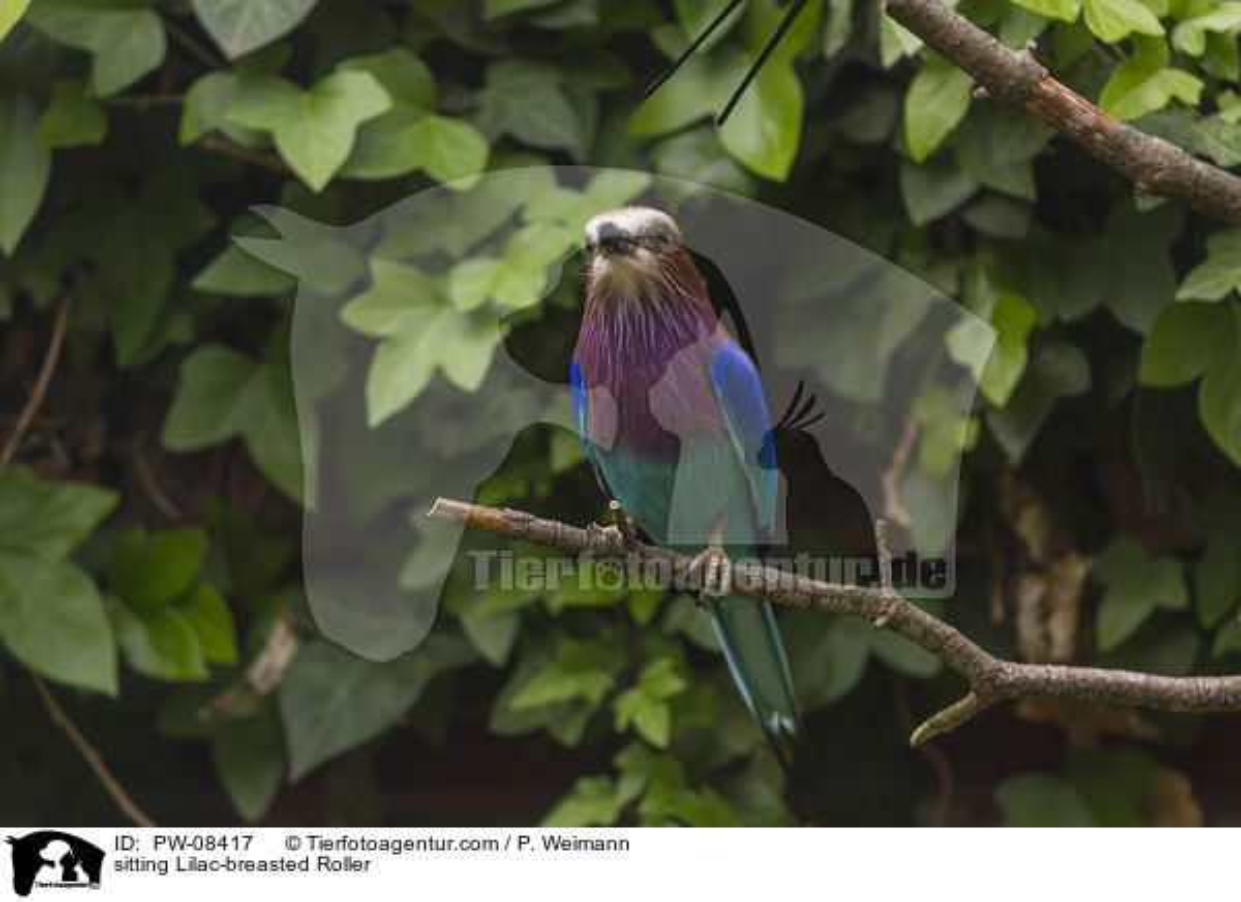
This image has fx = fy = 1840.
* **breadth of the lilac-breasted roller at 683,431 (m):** 0.099
